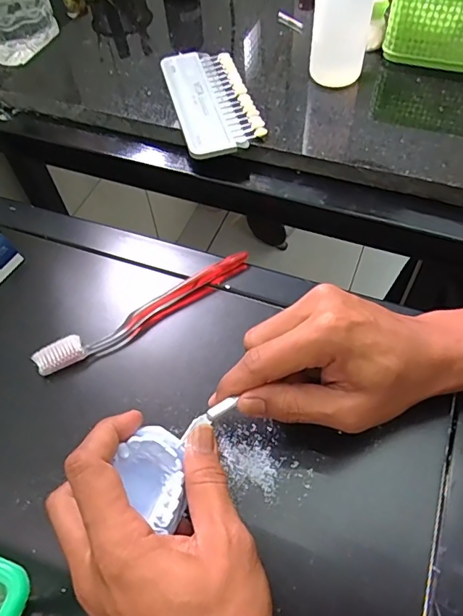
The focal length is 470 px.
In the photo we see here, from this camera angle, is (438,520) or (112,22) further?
(112,22)

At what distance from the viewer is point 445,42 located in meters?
0.429

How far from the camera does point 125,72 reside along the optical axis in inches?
18.54

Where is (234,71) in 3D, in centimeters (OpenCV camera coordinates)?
(0.3, -22.3, 44.4)

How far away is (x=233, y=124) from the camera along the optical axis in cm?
41.3

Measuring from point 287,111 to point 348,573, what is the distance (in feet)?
1.196

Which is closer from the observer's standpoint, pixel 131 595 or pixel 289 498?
pixel 131 595

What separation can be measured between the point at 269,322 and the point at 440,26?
0.326 metres

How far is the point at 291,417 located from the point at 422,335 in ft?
0.330

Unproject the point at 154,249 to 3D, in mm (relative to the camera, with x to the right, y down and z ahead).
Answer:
(-71, -53, 431)

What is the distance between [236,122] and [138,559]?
345 millimetres

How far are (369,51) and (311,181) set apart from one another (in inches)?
7.05

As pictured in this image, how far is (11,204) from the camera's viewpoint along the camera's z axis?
0.466 m

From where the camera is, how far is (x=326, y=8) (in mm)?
392

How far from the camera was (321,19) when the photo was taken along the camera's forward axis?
40.1 centimetres

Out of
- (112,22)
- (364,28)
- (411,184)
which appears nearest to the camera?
(411,184)

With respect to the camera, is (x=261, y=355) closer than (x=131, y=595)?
No

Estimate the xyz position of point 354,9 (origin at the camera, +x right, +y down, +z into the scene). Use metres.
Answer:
(0.103, -0.250, 0.394)

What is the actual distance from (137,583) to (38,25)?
55.1cm

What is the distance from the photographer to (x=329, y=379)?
29.4cm

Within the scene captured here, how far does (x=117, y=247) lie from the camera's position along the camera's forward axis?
43.7 centimetres

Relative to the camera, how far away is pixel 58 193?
0.765 m

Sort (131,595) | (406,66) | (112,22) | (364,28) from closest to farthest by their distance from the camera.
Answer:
(131,595) → (364,28) → (406,66) → (112,22)
